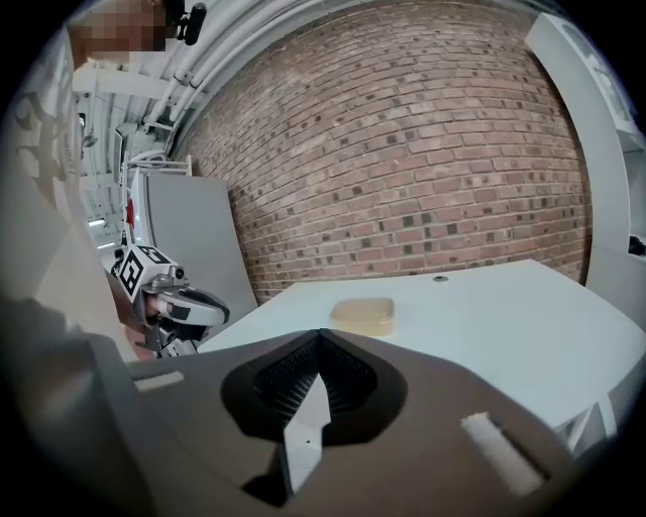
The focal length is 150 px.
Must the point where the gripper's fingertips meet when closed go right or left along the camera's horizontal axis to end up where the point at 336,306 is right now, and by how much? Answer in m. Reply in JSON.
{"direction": "right", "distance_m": 0.047}

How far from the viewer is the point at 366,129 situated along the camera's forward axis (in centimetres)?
53.2

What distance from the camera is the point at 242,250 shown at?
1020 millimetres

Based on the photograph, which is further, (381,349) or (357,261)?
(357,261)

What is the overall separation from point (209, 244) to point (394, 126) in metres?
1.080

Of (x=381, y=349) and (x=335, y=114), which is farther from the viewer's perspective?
(x=335, y=114)

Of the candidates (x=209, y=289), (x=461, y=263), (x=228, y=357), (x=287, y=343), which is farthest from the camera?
(x=209, y=289)

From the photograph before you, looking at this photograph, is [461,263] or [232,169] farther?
[232,169]

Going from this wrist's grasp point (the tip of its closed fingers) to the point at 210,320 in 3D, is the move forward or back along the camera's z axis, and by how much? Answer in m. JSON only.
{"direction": "forward", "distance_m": 0.066}

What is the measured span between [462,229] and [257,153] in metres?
1.117

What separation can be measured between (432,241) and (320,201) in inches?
20.72

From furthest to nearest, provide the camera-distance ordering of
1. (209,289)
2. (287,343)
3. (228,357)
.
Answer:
(209,289)
(287,343)
(228,357)

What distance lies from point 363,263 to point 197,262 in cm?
85.9

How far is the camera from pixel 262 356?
6.6 cm

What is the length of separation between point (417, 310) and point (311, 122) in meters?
0.903

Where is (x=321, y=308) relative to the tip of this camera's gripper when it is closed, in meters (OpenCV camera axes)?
(0.001, 0.136, 0.422)

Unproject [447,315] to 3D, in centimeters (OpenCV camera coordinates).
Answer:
(31.4, 15.1, 30.8)

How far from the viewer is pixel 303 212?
0.753 metres

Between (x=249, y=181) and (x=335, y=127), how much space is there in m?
0.595

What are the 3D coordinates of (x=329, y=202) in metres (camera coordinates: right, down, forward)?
(0.030, -0.247, 0.685)

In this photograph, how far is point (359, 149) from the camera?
0.569m

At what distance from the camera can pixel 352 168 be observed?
0.602 metres

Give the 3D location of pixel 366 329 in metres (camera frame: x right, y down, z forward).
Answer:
(0.101, 0.171, 0.324)

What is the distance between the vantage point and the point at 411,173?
1.690 ft

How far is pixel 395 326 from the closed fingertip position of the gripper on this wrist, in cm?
32.5

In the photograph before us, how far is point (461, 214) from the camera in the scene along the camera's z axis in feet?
1.539

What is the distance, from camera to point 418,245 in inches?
22.60
